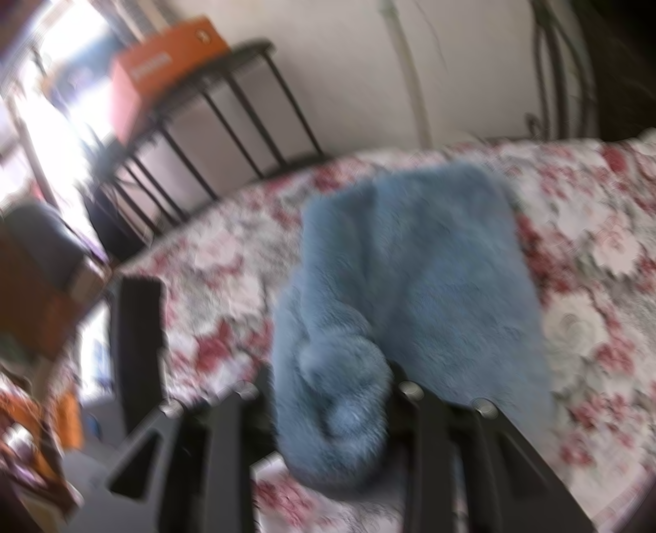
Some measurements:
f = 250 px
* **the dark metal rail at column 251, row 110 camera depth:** 45.1 cm
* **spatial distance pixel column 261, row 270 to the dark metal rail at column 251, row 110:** 38.2 cm
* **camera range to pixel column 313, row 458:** 6.2 cm
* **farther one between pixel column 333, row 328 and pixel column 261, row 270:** Pixel column 261, row 270
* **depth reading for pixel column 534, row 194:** 23.8 cm
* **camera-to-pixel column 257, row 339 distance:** 30.2 cm
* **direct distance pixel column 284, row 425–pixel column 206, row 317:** 31.7 cm
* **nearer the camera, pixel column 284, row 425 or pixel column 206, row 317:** Pixel column 284, row 425
